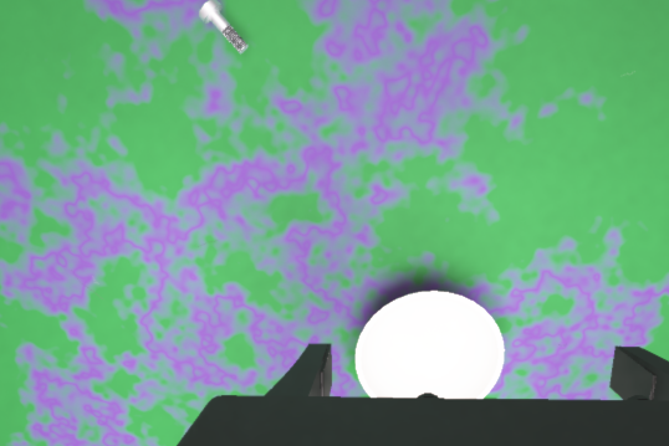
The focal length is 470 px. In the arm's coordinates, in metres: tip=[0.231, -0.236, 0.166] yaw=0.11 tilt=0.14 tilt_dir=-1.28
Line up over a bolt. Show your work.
Bolt: pixel (221, 24)
Spot straight below the gripper: (417, 226)
Offset right in the image ≈ -0.097 m
Offset up in the image ≈ 0.099 m
Image right, in the arm's axes = (cos(yaw), sin(yaw)) = (cos(0.11), sin(0.11)) = (0.994, 0.110)
Image up, in the arm's axes = (-sin(yaw), cos(yaw)) = (-0.110, 0.994)
Move = offset right × image right + offset up × image up = -0.097 × (0.994, 0.110) + 0.099 × (-0.110, 0.994) = (-0.107, 0.088) m
Target = tip + move = (0.231, -0.236) + (-0.107, 0.088) = (0.124, -0.148) m
Length of the move = √((-0.107)² + 0.088²) = 0.139 m
Lined up to begin with (within 0.02 m)? 0.139 ≥ 0.02, so no
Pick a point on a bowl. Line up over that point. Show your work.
Bowl: pixel (429, 348)
Spot straight below the gripper: (417, 226)
Offset right in the image ≈ 0.010 m
Offset up in the image ≈ -0.078 m
Image right, in the arm's axes = (cos(yaw), sin(yaw)) = (cos(0.11), sin(0.11)) = (0.994, 0.110)
Image up, in the arm's axes = (-sin(yaw), cos(yaw)) = (-0.110, 0.994)
Move = offset right × image right + offset up × image up = 0.010 × (0.994, 0.110) + (-0.078) × (-0.110, 0.994) = (0.019, -0.076) m
Target = tip + move = (0.231, -0.236) + (0.019, -0.076) = (0.250, -0.312) m
Length of the move = √(0.019² + (-0.076)²) = 0.078 m
Lined up to begin with (within 0.02 m)? 0.078 ≥ 0.02, so no
